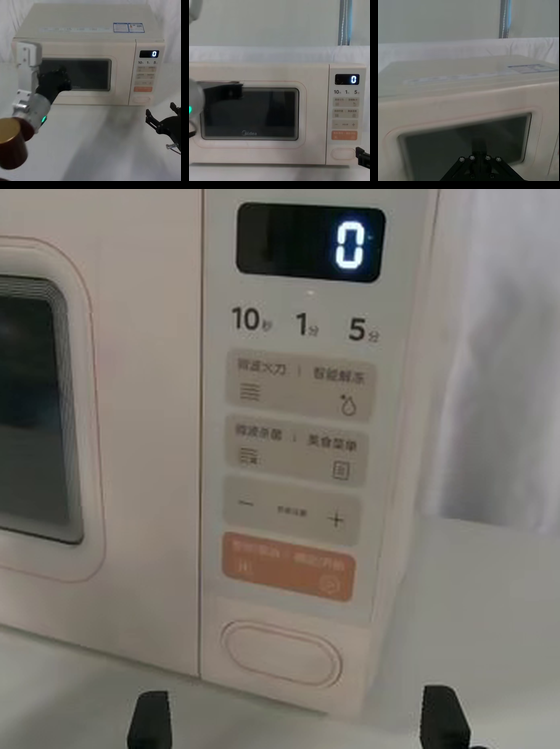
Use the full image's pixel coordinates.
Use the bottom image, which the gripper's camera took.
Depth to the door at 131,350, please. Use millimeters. 259 millimeters
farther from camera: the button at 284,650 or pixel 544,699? Pixel 544,699
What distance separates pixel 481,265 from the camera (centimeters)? 54 centimeters
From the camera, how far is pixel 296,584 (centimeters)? 27 centimeters
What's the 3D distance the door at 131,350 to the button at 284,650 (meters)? 0.15 meters
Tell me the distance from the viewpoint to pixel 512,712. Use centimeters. 32 centimeters
